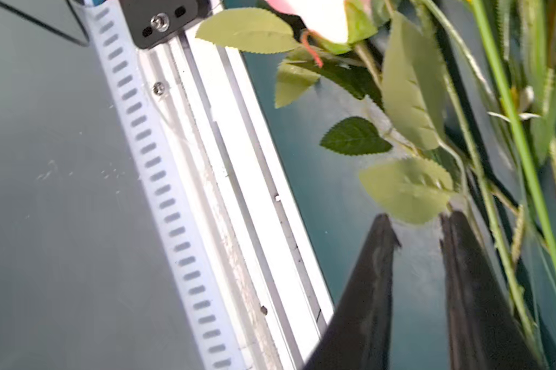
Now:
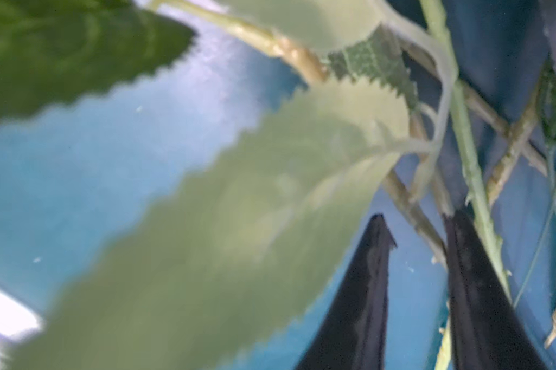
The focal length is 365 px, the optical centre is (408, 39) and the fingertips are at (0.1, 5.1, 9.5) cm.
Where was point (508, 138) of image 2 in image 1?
[516, 217]
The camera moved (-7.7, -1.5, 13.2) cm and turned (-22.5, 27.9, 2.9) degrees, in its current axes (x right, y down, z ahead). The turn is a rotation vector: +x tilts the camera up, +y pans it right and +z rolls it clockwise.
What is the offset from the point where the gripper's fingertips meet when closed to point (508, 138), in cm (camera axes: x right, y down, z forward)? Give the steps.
In image 1: (516, 217)
Lens distortion: small
Corrected for the turn = (516, 217) rotated by (22.5, -27.9, -2.9) degrees = (335, 56)
Parallax in x = 335 - 508 = -173 px
Pixels from centre = 335 - 408 = -73 px
Depth = (focal length * move right - pixels from centre * move ahead) / parallax = (365 * (-7.7) - (-73) * 13.2) / (-173) = (-2810.5 - (-963.6)) / (-173) = -1846.9 / (-173) = 10.7 cm
Right of the camera ≈ 2.9 cm
Down from the camera ≈ 2.7 cm
Offset = (right, down, depth) - fingertips = (2.9, 2.7, 10.7) - (0.1, 5.1, 9.5) = (2.8, -2.4, 1.2) cm
Between the fingers? no
